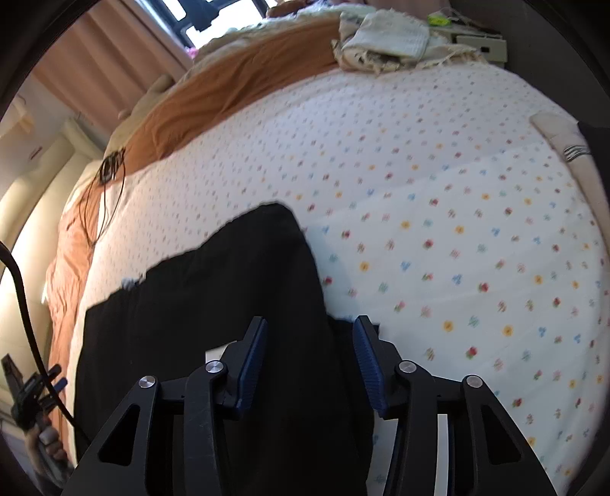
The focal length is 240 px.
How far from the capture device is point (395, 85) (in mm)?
295

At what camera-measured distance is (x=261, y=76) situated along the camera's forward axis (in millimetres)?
486

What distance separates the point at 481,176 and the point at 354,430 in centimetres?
23.0

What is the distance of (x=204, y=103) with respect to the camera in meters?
0.507

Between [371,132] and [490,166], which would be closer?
[490,166]

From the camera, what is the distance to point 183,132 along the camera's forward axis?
1.756ft

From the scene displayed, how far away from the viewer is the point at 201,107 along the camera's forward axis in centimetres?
51.1

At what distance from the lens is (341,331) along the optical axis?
156mm

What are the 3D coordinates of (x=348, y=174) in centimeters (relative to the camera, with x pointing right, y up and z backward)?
(4.2, 9.2, -23.1)

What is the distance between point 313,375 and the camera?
0.133m

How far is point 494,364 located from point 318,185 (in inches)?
8.98

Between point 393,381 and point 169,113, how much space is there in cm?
79.3

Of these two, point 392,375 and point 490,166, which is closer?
point 392,375

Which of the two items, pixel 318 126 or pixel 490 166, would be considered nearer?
pixel 490 166

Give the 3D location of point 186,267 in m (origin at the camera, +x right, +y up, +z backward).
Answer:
(-0.117, -0.005, -0.204)

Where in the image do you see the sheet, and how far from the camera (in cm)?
(458, 248), 14.7 cm

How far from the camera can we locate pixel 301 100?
38.2 cm

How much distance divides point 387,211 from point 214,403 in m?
0.183
